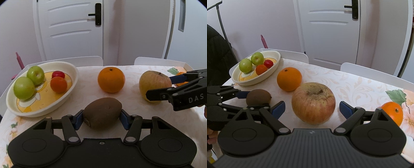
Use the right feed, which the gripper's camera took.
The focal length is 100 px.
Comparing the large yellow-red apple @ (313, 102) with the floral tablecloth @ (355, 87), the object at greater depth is the floral tablecloth.
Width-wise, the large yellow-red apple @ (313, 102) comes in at 59 mm.
